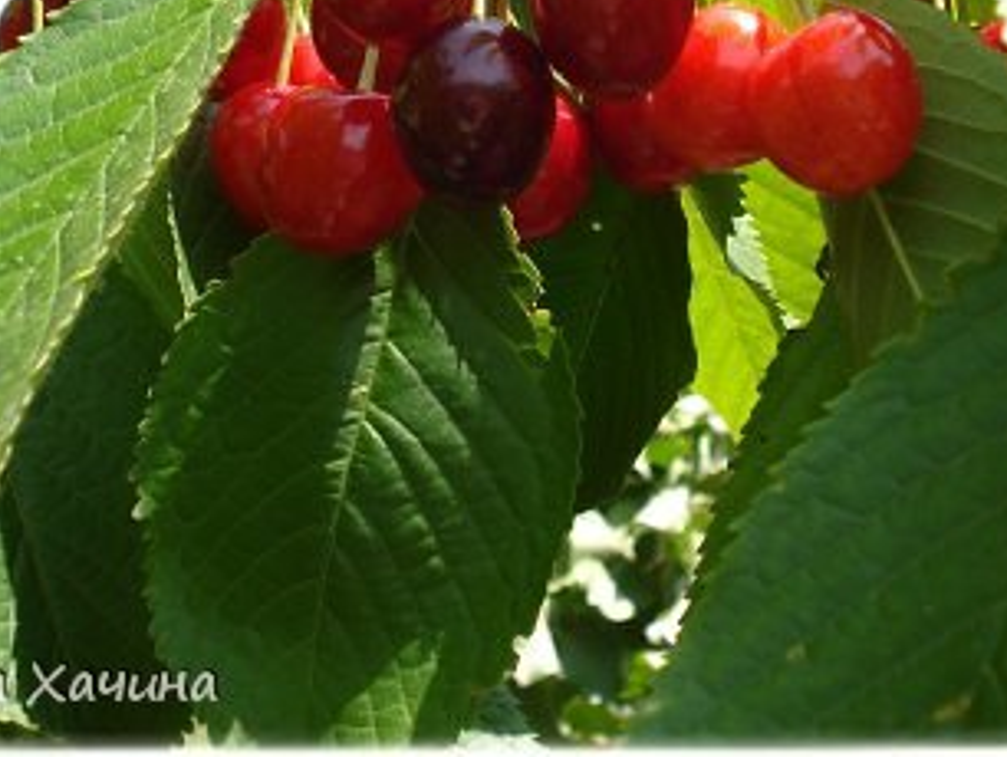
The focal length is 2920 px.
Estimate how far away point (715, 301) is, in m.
0.456
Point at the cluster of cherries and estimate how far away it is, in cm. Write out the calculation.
Pixel: (521, 87)
Edge pixels: (225, 74), (916, 80)
Span in pixels = sqrt((916 - 225)^2 + (80 - 74)^2) = 691 px
Physical span ≈ 8.3 cm
Depth = focal length * physical span / span in pixels = 2920 * 8.3 / 691 = 35.1 cm
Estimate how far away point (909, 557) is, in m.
0.286
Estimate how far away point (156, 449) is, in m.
0.342
